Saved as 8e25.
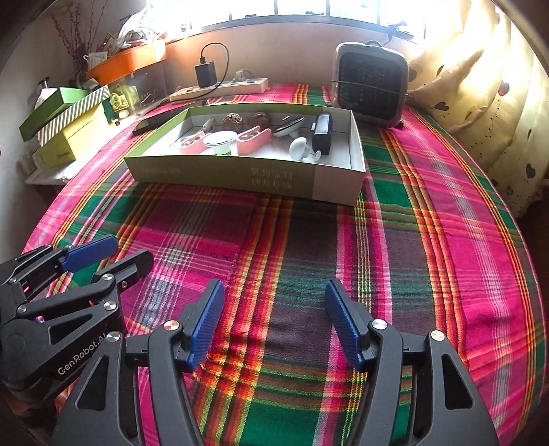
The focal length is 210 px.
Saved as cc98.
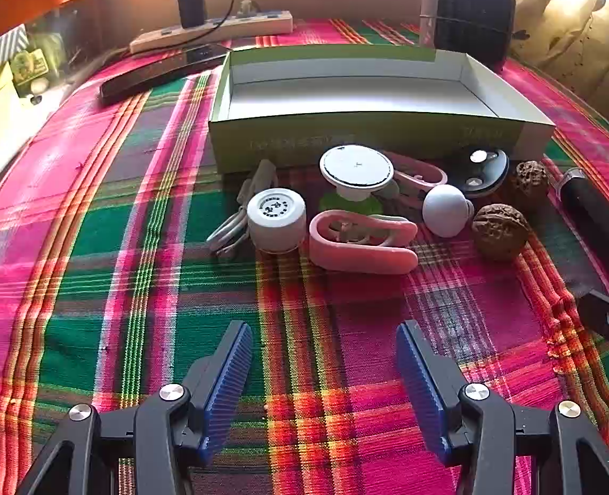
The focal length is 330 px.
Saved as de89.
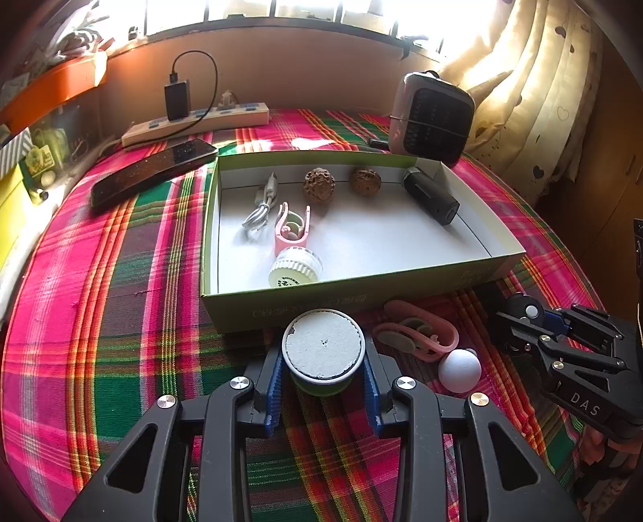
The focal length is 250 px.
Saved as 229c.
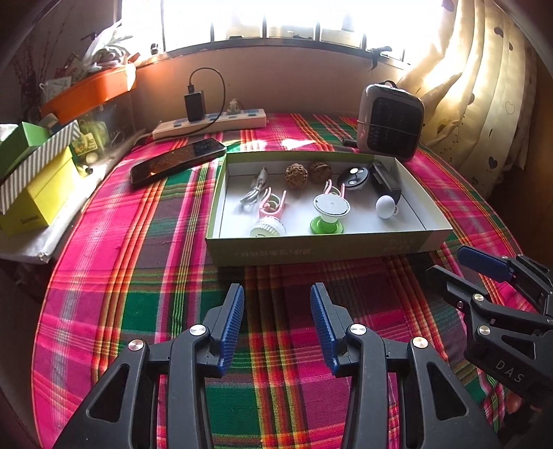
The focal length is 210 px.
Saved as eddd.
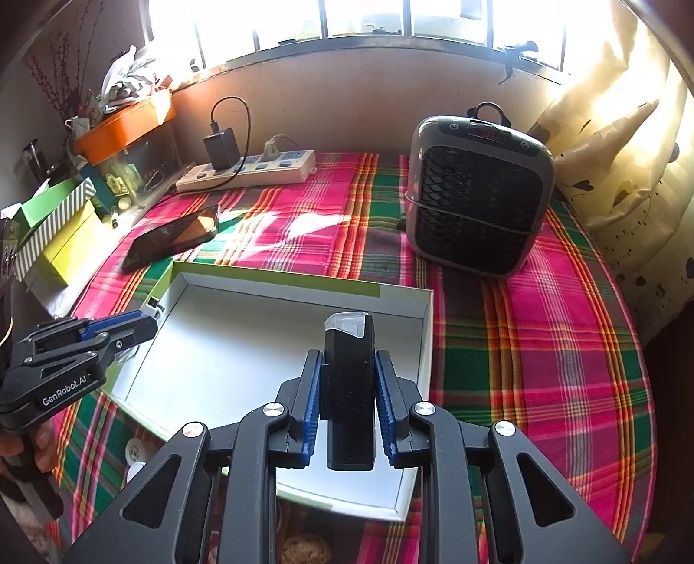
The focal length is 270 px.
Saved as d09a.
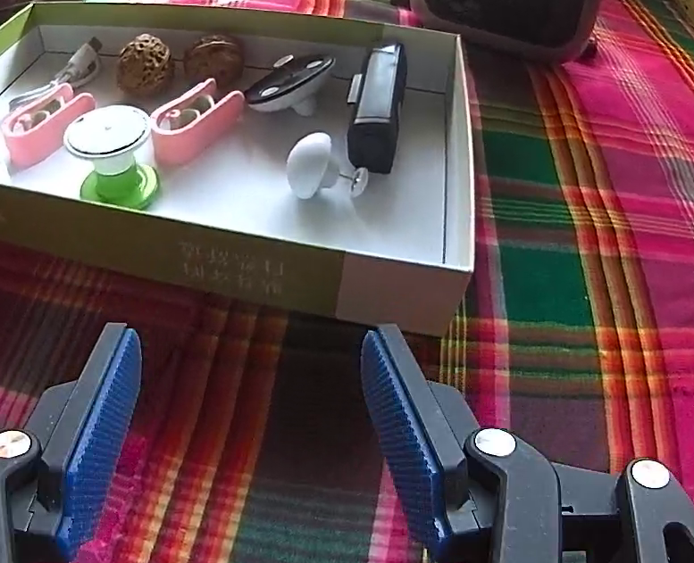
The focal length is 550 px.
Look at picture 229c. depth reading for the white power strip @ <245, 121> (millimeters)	395
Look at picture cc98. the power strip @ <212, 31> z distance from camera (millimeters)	392
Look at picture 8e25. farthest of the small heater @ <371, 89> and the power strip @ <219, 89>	power strip
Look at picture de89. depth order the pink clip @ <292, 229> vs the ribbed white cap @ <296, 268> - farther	pink clip
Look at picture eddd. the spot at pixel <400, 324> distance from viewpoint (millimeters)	200
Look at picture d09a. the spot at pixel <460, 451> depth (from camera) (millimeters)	82
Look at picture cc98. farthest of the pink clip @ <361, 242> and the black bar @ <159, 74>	black bar
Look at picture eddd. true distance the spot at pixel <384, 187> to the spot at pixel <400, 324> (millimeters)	217
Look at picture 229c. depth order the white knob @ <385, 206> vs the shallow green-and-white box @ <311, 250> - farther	white knob
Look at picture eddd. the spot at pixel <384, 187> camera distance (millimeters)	340
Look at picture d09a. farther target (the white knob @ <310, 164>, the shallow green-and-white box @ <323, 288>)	white knob
